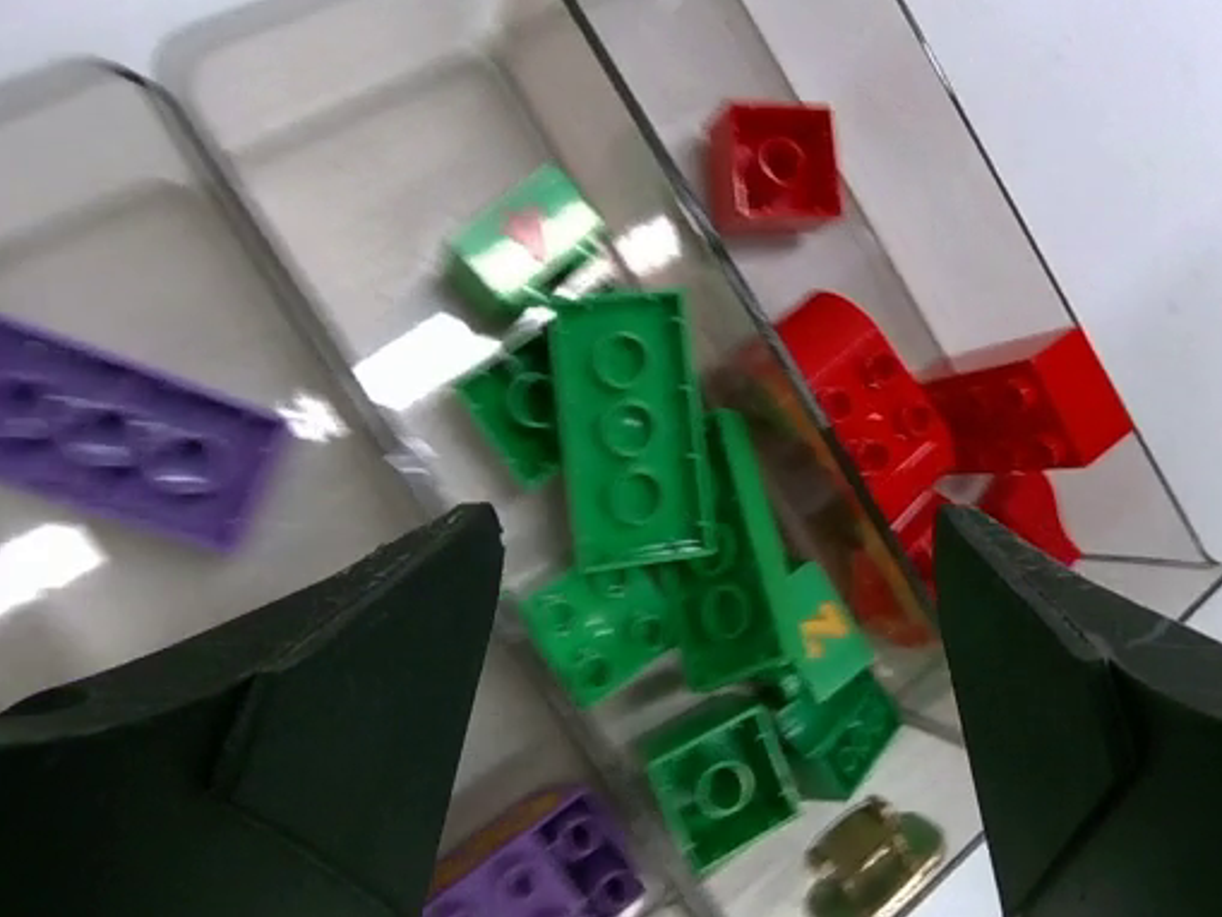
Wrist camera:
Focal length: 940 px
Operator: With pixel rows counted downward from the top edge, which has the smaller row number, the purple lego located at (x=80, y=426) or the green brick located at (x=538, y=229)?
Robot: the green brick
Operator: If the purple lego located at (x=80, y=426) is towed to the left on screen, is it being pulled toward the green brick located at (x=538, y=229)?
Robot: no
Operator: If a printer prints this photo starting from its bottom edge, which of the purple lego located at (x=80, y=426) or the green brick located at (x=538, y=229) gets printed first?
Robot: the purple lego
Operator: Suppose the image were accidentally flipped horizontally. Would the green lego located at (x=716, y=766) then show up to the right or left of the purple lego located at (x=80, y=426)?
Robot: left
